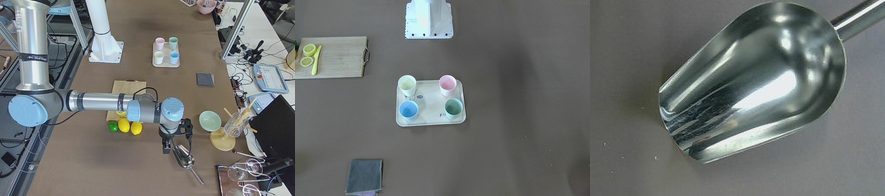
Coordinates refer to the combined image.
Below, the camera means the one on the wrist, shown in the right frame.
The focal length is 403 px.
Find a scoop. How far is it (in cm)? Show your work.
Location: (753, 106)
Opposite edges: (784, 2), (839, 89)
Size in the image = √((839 - 784)² + (89 - 2)²) = 103 px
Physical size ≈ 7.6 cm
Depth = focal length × physical size / size in the image = 403 × 7.6 / 103 = 29.7 cm
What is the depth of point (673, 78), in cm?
32.0
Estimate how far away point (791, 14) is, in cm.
30.1
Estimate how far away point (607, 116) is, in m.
0.34
